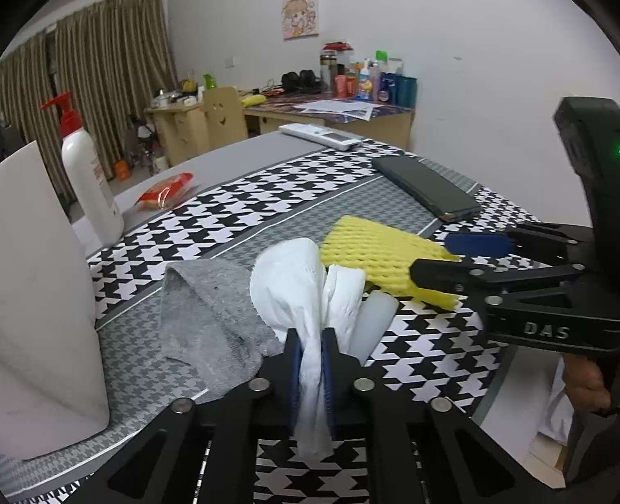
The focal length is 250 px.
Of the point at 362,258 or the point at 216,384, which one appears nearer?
the point at 216,384

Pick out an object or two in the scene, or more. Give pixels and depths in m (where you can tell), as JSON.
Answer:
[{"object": "yellow sleeve", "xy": [377, 252], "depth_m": 0.184}, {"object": "grey sock", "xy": [209, 313]}, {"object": "white folded tissue", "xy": [295, 280], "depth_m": 0.128}]

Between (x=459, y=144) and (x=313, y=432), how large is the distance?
44.38 inches

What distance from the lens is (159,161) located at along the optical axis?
2199 mm

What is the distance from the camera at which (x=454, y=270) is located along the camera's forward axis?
0.12 metres

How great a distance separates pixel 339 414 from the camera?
0.07 m

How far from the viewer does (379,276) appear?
6.93 inches

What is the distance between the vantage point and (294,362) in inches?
3.56

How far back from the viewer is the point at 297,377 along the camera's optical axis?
8.5 cm

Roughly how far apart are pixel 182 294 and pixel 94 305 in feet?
0.39

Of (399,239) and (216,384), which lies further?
(399,239)

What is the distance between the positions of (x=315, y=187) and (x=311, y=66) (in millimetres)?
1317

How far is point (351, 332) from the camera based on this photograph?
0.450 feet

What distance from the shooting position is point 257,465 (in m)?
0.10

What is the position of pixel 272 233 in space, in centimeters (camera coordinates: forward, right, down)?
(23.6, -3.5, -1.8)

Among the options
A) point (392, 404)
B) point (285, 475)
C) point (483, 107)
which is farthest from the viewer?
point (483, 107)

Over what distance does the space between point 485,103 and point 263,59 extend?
1.45 m

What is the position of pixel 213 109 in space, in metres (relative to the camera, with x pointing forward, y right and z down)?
(0.988, -0.448, -0.680)
